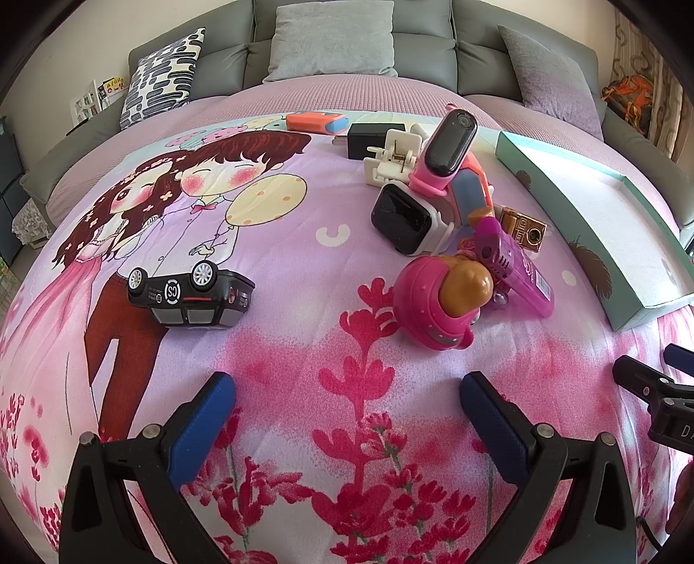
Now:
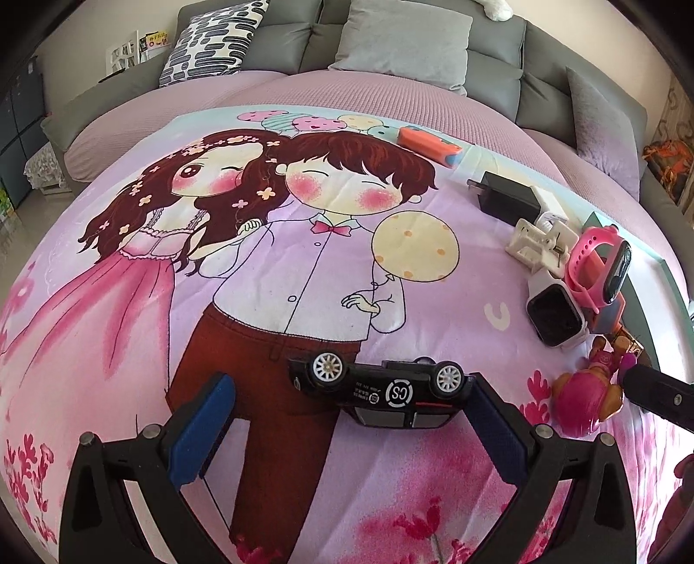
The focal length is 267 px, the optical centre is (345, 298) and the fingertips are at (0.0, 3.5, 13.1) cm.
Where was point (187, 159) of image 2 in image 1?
[123, 186]
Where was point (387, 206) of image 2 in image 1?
[250, 178]
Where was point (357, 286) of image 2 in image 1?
[203, 240]
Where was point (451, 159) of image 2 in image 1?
[331, 126]
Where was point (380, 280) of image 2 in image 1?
[222, 232]
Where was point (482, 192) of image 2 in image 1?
[347, 142]
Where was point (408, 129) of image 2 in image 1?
[294, 114]
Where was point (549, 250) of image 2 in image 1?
[389, 160]
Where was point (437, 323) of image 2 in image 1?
[259, 251]
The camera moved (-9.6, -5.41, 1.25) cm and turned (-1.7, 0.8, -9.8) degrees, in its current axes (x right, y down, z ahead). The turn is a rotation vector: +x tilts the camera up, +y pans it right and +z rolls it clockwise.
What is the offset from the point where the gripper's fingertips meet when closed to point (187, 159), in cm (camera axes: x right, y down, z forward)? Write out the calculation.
Match in image 1: (123, 186)
Lens distortion: too large to triangulate
Estimated depth: about 19.7 cm
Right of the camera: about -15.2 cm
Down from the camera: about -13.3 cm
From the fingertips = (right, down, depth) - fingertips = (-15.2, -13.3, 19.7) - (0.0, 3.5, 13.1) = (-15.2, -16.8, 6.6) cm
Between the fingers? no
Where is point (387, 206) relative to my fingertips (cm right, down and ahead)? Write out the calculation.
Match in image 1: (250, 178)
Lens distortion: too large to triangulate
Estimated depth: about 18.6 cm
Right of the camera: about 3.0 cm
Down from the camera: about -6.8 cm
From the fingertips = (right, down, depth) - fingertips = (3.0, -6.8, 18.6) - (0.0, 3.5, 13.1) = (3.0, -10.3, 5.5) cm
Between the fingers? no
